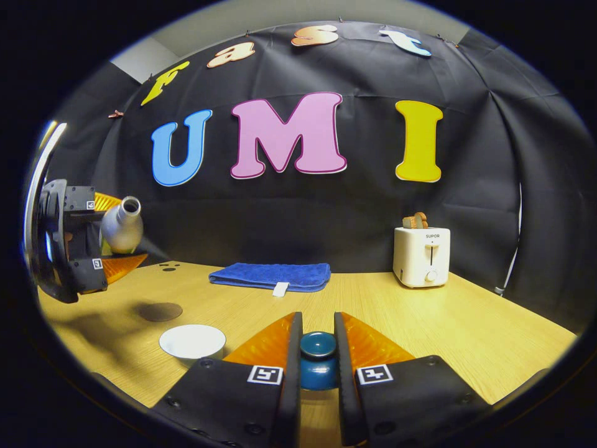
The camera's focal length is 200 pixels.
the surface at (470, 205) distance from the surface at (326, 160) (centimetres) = 51.5
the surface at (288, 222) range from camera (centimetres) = 67.3
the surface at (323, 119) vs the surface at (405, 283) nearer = surface at (405, 283)
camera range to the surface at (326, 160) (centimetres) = 59.4
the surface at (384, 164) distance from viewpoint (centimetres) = 55.7
